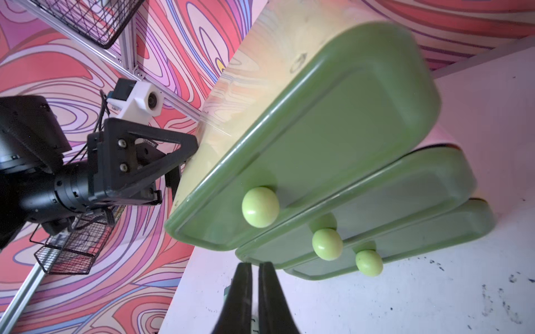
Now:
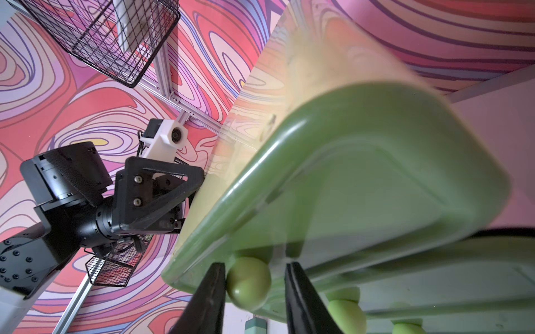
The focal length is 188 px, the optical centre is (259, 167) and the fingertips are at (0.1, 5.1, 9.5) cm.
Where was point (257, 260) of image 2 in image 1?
[267, 189]
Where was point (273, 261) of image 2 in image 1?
[279, 190]
